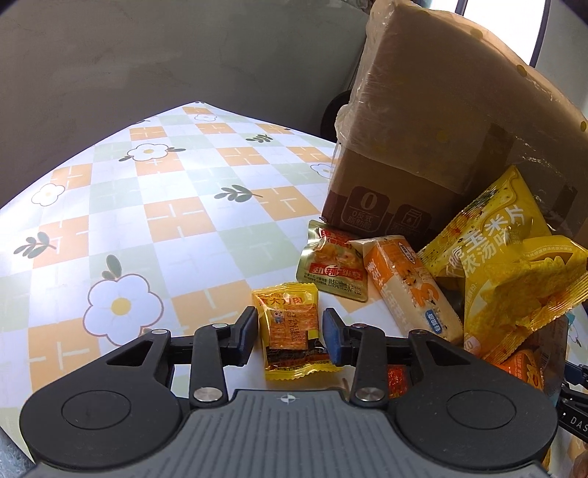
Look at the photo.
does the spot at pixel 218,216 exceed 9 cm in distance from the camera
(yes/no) yes
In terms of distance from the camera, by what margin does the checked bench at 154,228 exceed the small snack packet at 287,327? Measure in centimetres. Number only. 6.8
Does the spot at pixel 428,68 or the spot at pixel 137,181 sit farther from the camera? spot at pixel 137,181
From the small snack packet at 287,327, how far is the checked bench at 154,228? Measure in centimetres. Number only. 14.0
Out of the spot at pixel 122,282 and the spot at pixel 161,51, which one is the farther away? spot at pixel 161,51
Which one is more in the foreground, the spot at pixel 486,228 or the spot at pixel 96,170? spot at pixel 486,228
